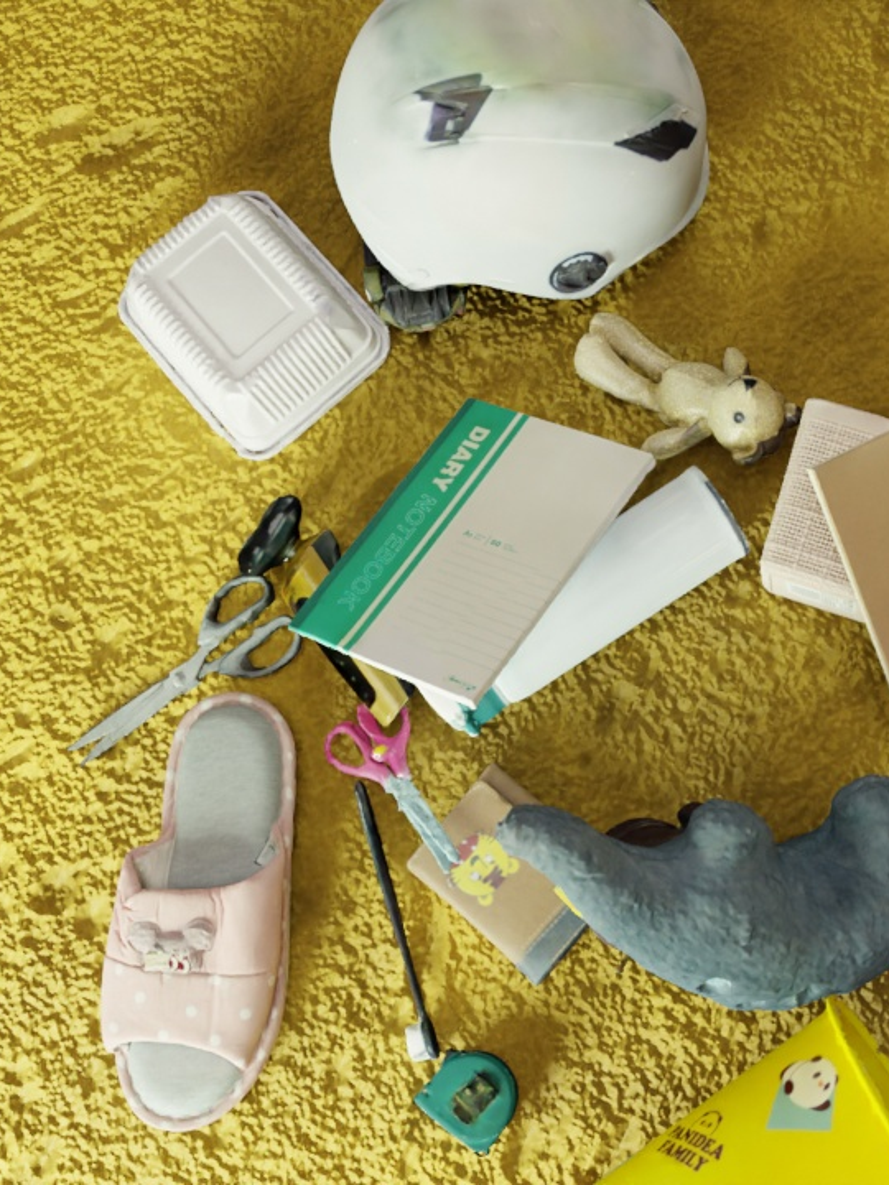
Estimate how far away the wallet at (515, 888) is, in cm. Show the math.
Opposite edges: (441, 816), (578, 940)
Physical size parallel to the image plane: about 11.6 cm
Size in pixels = sqrt((578 - 441)^2 + (940 - 816)^2) = 185 px
Focal length: about 1510 px
Distance = focal length * physical size / size in pixels = 1510 * 11.6 / 185 = 94.7 cm
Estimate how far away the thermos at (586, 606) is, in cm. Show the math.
Opposite edges: (429, 705), (727, 505)
Physical size parallel to the image plane: about 22.8 cm
Size in pixels = sqrt((727 - 429)^2 + (705 - 505)^2) = 359 px
Distance = focal length * physical size / size in pixels = 1510 * 22.8 / 359 = 95.9 cm
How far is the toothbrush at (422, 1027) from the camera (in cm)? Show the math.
Opposite edges: (357, 781), (428, 1063)
Physical size parallel to the image plane: about 18.4 cm
Size in pixels = sqrt((428 - 357)^2 + (1063 - 781)^2) = 291 px
Distance = focal length * physical size / size in pixels = 1510 * 18.4 / 291 = 95.5 cm
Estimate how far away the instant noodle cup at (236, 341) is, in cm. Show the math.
Opposite edges: (173, 228), (331, 408)
Physical size parallel to the image plane: about 16.5 cm
Size in pixels = sqrt((331 - 173)^2 + (408 - 228)^2) = 240 px
Distance = focal length * physical size / size in pixels = 1510 * 16.5 / 240 = 103.8 cm
